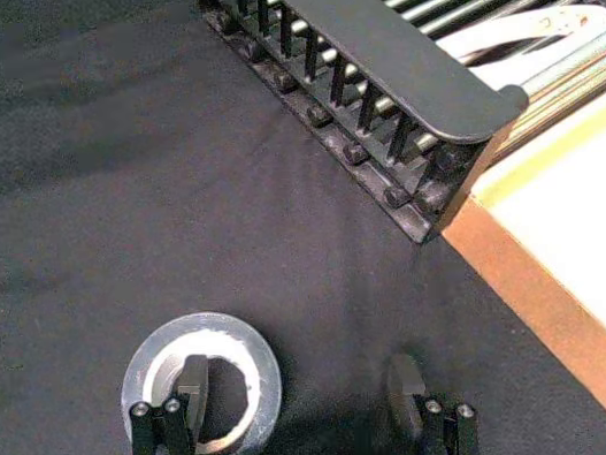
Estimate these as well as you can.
Along the viewing direction, how far away is the surface at (443, 252) in inches? Use a full sentence. The distance between the lens and the surface at (443, 252) is 8.8 inches.
I'd like to know the distance between the surface at (442, 303) and the surface at (38, 136). [inches] Use a full sentence. The straight-line distance between the surface at (442, 303) and the surface at (38, 136) is 9.4 inches.
I want the one farther from the camera, the surface at (189, 59) or the surface at (442, 303). Use a full sentence. Looking at the surface at (189, 59) and the surface at (442, 303), the one further back is the surface at (189, 59).
Which one is farther, camera-wise: the surface at (148, 23) or the surface at (383, 356)? Use a full sentence. Seen from the camera, of the surface at (148, 23) and the surface at (383, 356) the further one is the surface at (148, 23).
Depth reading at the surface at (25, 258) in inches? Use a full sentence. The range from the camera to the surface at (25, 258) is 8.5 inches.
depth from camera for the surface at (38, 136)
[inches] Use a full sentence. Seen from the camera, the surface at (38, 136) lies at a depth of 10.0 inches.
If you measured straight from the surface at (25, 258) to the surface at (383, 356) with a ruler, what would you get in inches? Use a full sentence. The straight-line distance between the surface at (25, 258) and the surface at (383, 356) is 7.0 inches.
